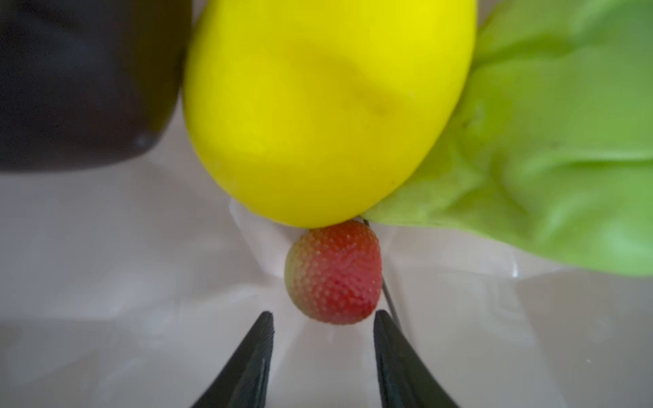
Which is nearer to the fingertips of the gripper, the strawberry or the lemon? the strawberry
